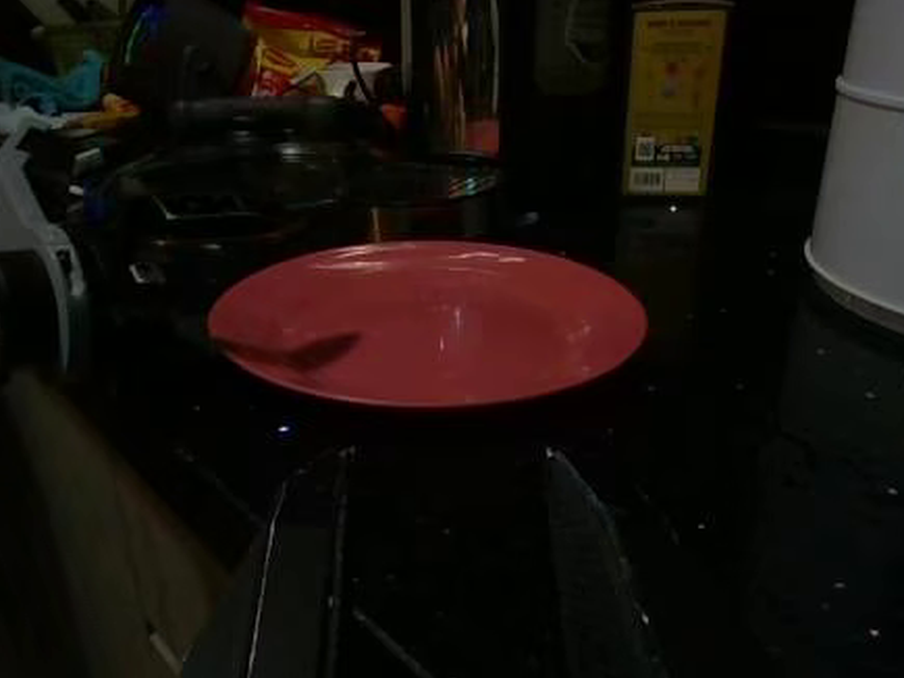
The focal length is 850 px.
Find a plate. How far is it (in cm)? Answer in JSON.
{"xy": [422, 323], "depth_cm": 44.7}
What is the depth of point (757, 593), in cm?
24.9
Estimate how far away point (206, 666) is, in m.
0.072
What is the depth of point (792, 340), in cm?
41.3
